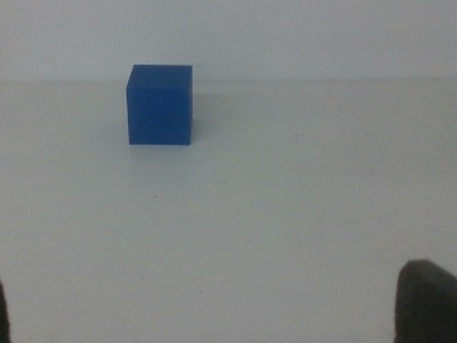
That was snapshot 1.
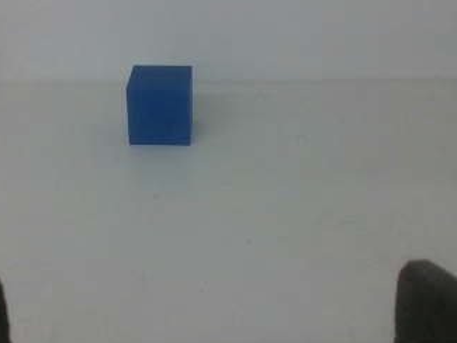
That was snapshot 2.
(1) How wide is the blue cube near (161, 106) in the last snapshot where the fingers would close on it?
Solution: 5.2 cm
